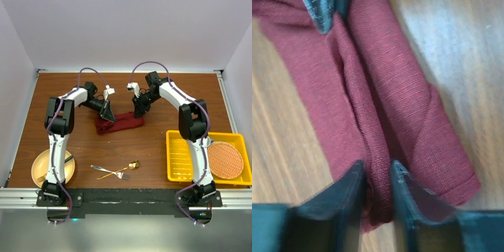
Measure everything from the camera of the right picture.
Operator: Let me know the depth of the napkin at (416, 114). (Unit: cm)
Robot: 15cm
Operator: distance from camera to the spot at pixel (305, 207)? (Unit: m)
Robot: 0.07m
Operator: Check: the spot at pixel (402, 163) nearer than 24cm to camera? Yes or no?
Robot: Yes
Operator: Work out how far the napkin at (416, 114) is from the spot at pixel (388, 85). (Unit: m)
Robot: 0.03m
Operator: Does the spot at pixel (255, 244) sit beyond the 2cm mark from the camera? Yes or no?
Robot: Yes
